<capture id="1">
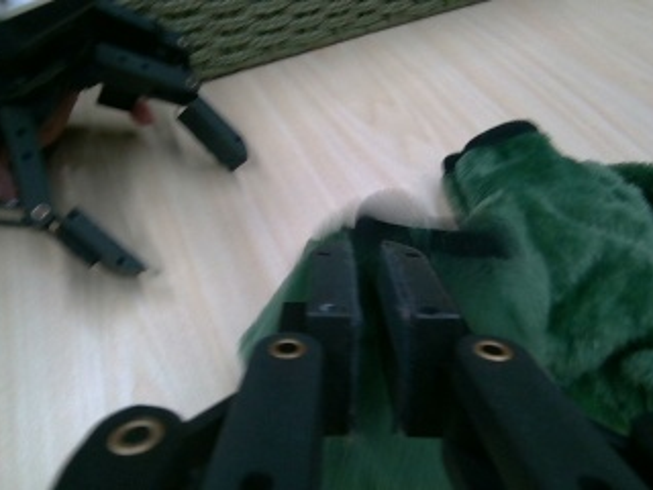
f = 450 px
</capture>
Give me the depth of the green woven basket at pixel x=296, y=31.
30.5 cm
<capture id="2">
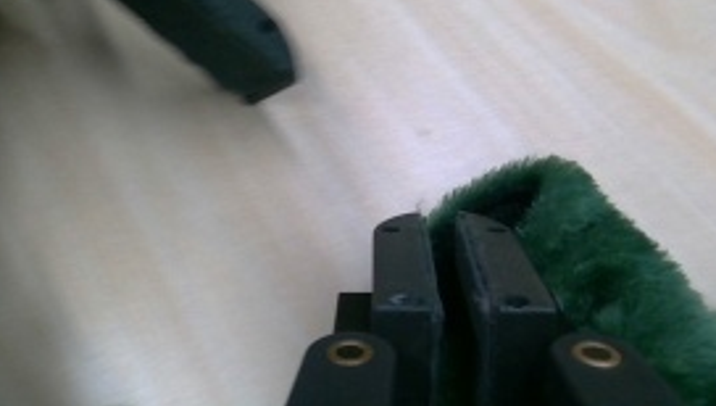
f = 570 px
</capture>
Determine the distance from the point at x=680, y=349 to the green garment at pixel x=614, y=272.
1.4 cm
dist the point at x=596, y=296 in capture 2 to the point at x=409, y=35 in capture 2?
8.4 cm
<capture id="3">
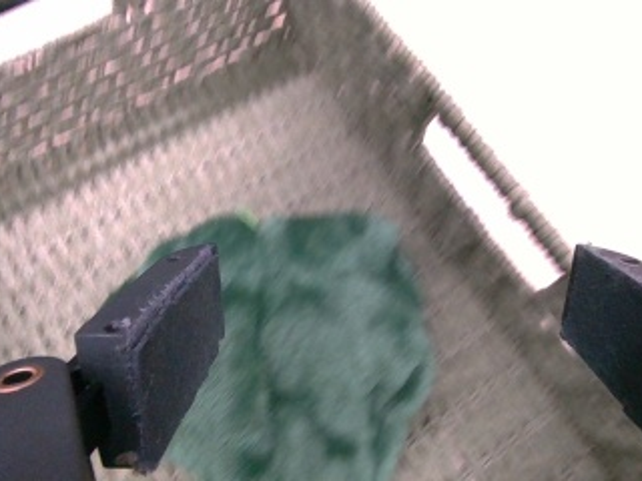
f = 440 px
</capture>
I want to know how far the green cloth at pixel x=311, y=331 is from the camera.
23.8 cm
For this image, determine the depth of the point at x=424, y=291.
24.6 cm
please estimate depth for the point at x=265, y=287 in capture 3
24.7 cm
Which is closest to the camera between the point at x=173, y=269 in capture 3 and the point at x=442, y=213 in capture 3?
the point at x=173, y=269 in capture 3
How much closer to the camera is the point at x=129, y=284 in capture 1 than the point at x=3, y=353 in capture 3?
4.7 cm
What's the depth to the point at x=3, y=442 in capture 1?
17.1 cm
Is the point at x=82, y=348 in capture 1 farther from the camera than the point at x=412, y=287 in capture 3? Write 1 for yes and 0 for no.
0
